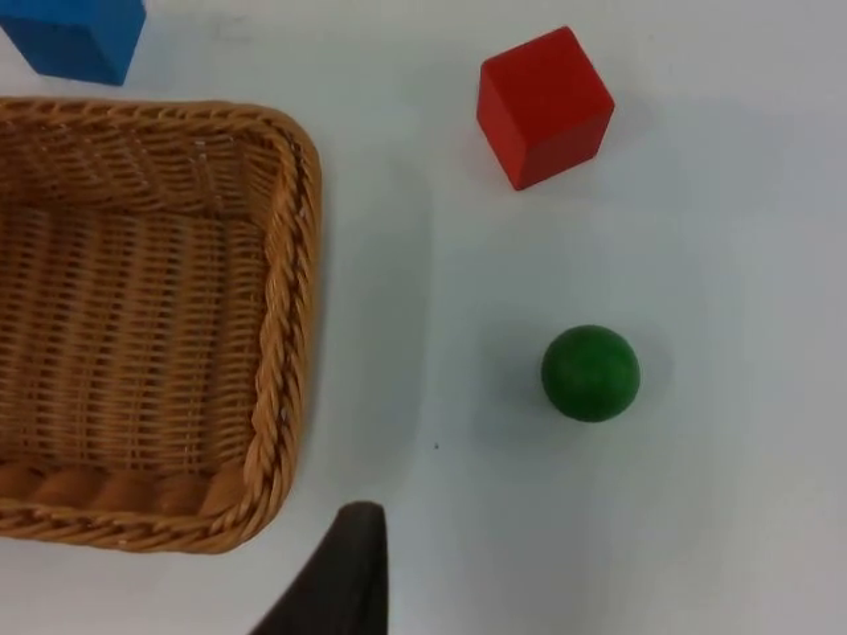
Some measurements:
1. Suppose a robot labels objects in order along a horizontal pass, and the blue cube seen at <84, 40> gets an earlier label than the green ball. Did it start at the right or left?
Left
2. A horizontal scan of the image sees the green ball before the blue cube seen at <84, 40>. At which edge, left or right, does the scan finish?
Left
3. Which half of the frame is the worse place to drop a tool that must not touch the basket seen at <160, 224>, right or left?
Left
4. Want the basket seen at <160, 224> closer to the image centre? Push it from which side, left or right?
Left
